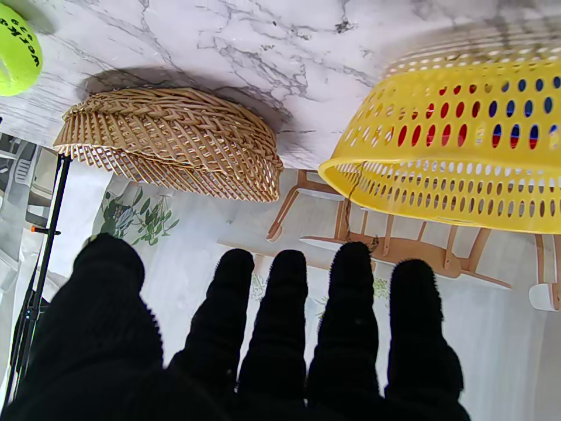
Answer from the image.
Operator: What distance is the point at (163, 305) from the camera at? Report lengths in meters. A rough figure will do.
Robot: 0.85 m.
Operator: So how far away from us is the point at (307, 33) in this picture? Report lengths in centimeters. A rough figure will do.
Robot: 19 cm.
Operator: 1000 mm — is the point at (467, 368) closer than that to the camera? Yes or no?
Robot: Yes.
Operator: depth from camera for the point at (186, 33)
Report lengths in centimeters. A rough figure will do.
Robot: 22 cm.
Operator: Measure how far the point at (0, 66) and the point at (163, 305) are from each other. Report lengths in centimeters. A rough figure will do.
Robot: 74 cm.
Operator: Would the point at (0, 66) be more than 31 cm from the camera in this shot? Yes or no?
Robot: No.
